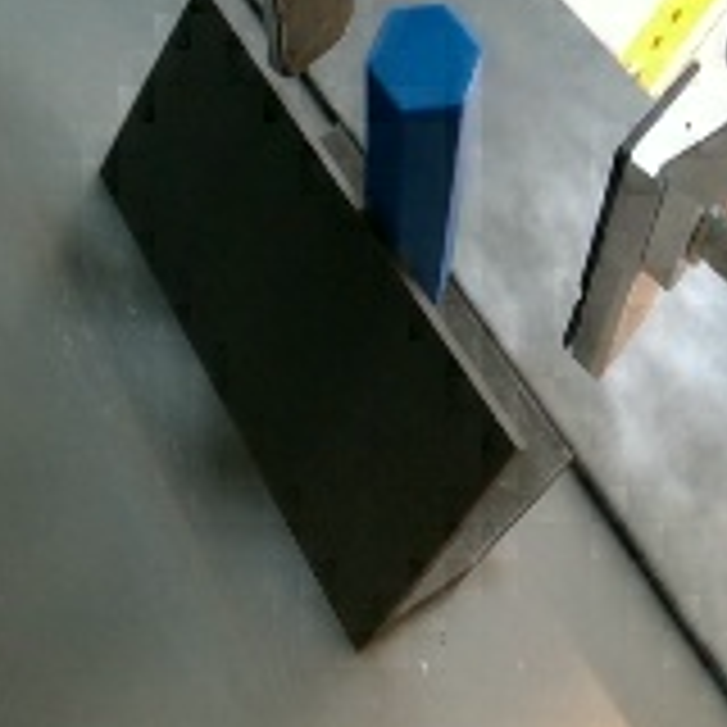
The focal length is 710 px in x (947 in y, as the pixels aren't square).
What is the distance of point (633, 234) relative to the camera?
0.104 metres

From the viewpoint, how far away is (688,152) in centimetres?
9.5

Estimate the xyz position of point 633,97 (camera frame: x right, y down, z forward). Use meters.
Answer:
(0.180, -0.133, 0.458)

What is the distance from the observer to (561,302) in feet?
1.292

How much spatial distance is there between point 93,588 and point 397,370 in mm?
65

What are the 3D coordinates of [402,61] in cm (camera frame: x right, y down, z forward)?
(0.7, -4.2, 13.1)

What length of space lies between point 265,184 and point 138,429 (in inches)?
2.04

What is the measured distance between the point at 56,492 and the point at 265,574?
1.71 inches

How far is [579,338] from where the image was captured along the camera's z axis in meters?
0.120

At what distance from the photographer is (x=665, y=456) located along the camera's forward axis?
362 mm

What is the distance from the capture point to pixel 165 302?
18.0 centimetres

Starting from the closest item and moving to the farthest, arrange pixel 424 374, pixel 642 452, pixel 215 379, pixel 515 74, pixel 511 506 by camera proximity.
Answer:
1. pixel 424 374
2. pixel 215 379
3. pixel 511 506
4. pixel 642 452
5. pixel 515 74

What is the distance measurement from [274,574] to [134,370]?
4.4 centimetres

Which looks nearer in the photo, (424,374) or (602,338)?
(602,338)

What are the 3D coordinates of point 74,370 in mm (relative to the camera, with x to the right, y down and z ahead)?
(-56, 1, 141)

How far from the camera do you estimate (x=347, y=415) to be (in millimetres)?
155

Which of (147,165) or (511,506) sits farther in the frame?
(511,506)

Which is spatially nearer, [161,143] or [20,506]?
[20,506]

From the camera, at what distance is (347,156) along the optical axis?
0.814 ft

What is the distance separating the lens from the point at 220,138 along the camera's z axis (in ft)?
0.568

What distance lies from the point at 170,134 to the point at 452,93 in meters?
0.084

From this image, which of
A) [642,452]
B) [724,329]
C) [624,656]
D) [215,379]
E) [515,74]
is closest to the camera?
[215,379]

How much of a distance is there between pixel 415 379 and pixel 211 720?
0.062 metres
